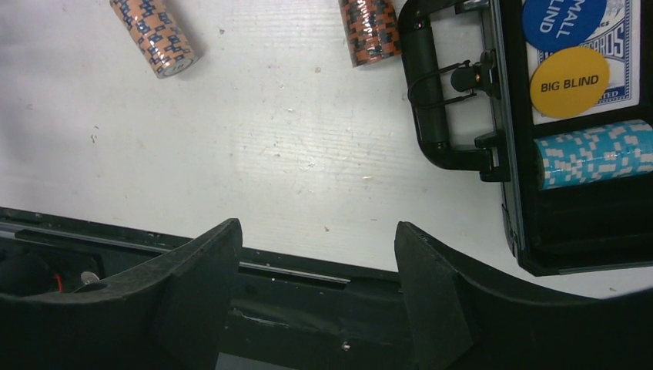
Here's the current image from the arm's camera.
sideways alignment to the card deck - Right by 20.1 cm.
the blue SMALL BLIND disc at 564,21 lateral position vs fingertips - Right by 16.2 cm.
hand lateral shift for the yellow BIG BLIND disc at 570,81 - Right by 17.3 cm.
the card deck along-axis offset from the jaw tips - 12.9 cm.
